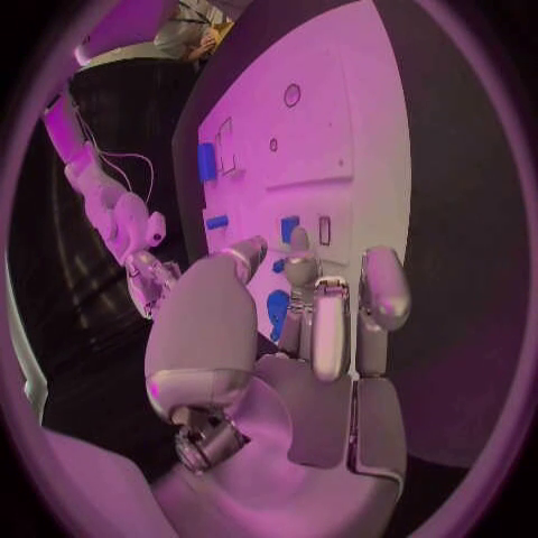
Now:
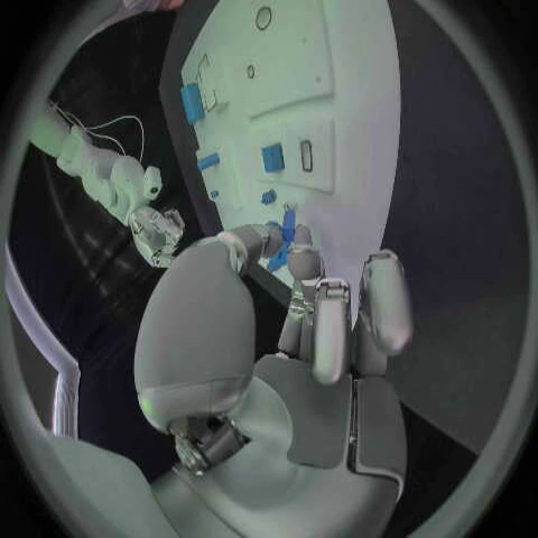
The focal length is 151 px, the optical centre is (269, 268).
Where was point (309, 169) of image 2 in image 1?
[327, 243]
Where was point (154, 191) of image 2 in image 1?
[156, 237]
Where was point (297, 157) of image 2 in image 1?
[315, 231]
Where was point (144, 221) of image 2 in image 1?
[141, 266]
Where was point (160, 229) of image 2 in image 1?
[158, 279]
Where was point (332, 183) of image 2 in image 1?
[348, 257]
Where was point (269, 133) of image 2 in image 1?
[287, 206]
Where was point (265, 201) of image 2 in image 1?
[276, 269]
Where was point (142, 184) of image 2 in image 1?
[146, 227]
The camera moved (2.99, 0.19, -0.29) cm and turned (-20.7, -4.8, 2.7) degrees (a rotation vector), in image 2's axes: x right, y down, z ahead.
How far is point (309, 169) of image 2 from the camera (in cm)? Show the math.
Same point in image 1: (327, 243)
Lens distortion: too large to triangulate
Depth ≈ 12.7 cm
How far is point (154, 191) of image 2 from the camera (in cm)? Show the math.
Same point in image 1: (156, 237)
Lens distortion: too large to triangulate
Depth ≈ 25.6 cm
